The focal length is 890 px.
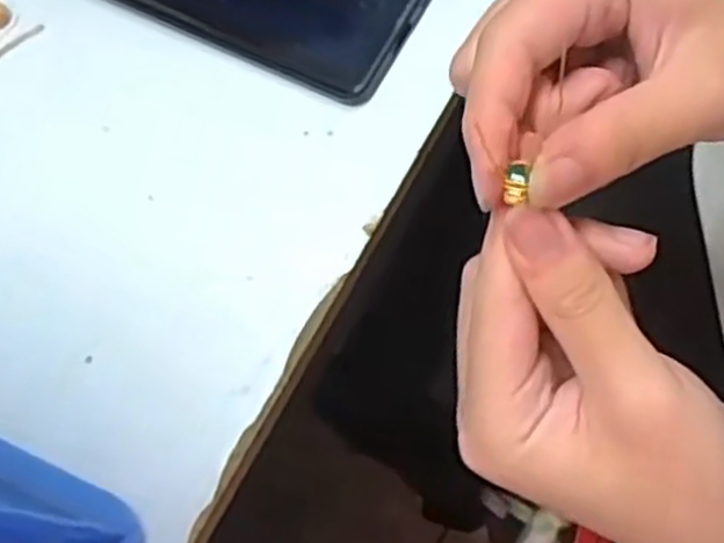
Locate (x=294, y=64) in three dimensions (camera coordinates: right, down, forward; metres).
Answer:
(-0.027, -0.088, 0.375)

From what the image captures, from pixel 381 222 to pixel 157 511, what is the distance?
129mm

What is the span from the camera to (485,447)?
0.252 m

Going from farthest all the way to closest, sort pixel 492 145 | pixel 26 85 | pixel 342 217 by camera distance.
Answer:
pixel 26 85 → pixel 342 217 → pixel 492 145

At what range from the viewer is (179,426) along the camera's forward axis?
13.53 inches

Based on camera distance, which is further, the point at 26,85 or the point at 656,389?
the point at 26,85

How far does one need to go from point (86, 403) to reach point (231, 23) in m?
0.163

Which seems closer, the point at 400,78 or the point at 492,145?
the point at 492,145

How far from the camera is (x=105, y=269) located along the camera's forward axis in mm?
366

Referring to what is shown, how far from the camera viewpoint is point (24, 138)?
1.281 ft

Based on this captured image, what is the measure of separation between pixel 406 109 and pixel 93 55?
139mm

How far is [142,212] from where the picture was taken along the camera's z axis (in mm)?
372

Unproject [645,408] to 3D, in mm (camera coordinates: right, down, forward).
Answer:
(76, 36, 233)

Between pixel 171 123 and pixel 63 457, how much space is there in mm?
134

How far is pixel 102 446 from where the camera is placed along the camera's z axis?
34.3 cm

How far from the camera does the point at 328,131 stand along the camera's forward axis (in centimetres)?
36.7

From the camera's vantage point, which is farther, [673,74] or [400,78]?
[400,78]

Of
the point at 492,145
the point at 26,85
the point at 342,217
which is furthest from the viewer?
the point at 26,85

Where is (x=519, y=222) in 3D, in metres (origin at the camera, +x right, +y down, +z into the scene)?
(0.042, -0.013, 0.231)

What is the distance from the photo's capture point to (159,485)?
0.336m

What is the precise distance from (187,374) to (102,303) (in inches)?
1.76

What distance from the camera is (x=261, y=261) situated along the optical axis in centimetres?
35.7

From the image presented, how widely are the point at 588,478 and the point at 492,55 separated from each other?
4.62 inches
